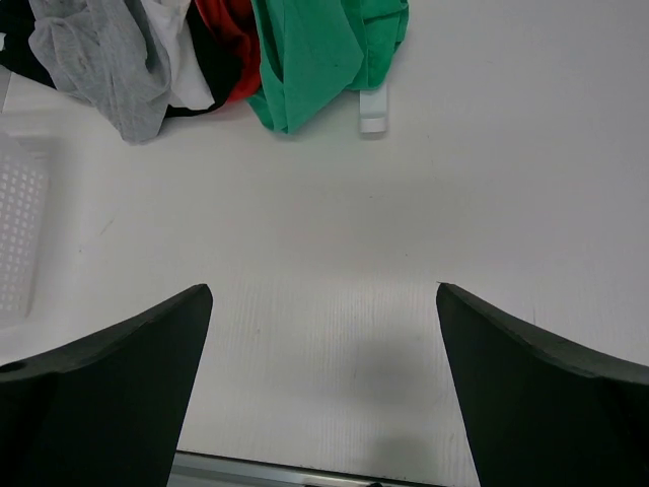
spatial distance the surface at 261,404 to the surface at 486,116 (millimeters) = 377
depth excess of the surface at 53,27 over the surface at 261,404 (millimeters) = 83
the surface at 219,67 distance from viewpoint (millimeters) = 376
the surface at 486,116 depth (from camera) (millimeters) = 415
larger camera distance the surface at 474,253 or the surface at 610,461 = surface at 474,253
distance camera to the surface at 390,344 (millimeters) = 384
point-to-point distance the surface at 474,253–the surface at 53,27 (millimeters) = 556
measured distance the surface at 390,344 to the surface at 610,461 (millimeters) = 327
